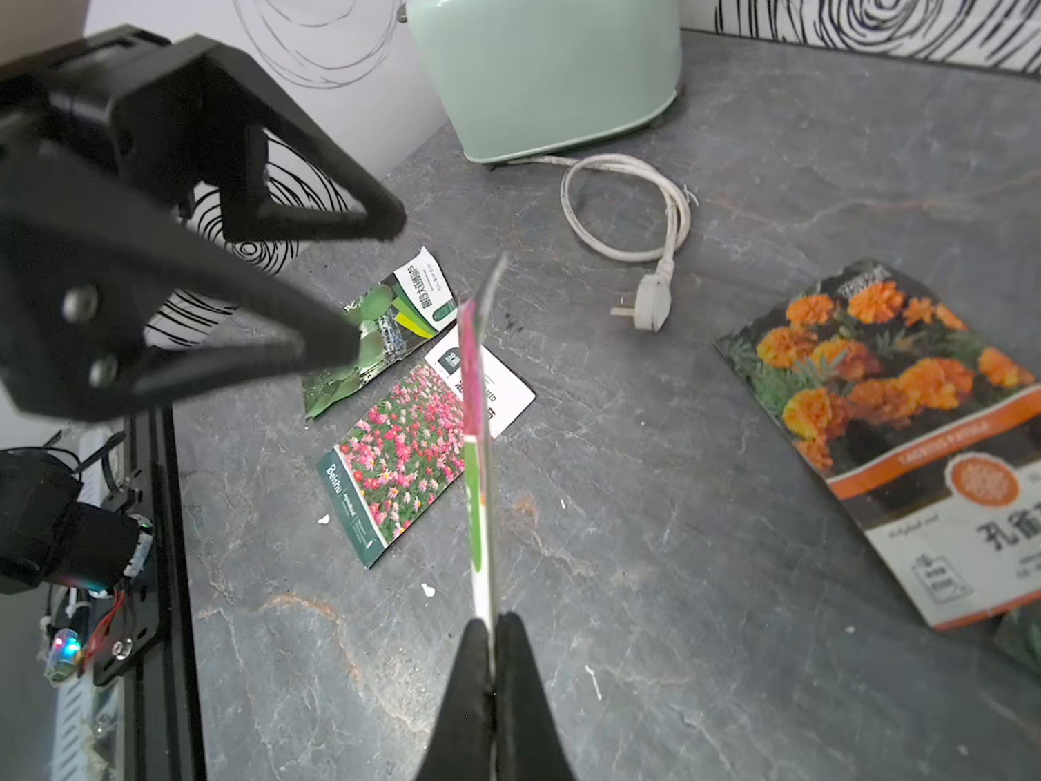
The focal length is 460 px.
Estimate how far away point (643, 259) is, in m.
0.366
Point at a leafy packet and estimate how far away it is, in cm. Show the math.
Position in the image: (997, 494)
Edge pixels: (850, 514), (1033, 375)
Apparent size = √((1033 − 850)² + (514 − 375)²) = 230 px
Physical size ≈ 10.9 cm
Distance from the camera = focal length × physical size ÷ apparent size = 460 × 10.9 ÷ 230 = 21.8 cm
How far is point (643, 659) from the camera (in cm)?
24.0
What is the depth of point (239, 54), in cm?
16.5
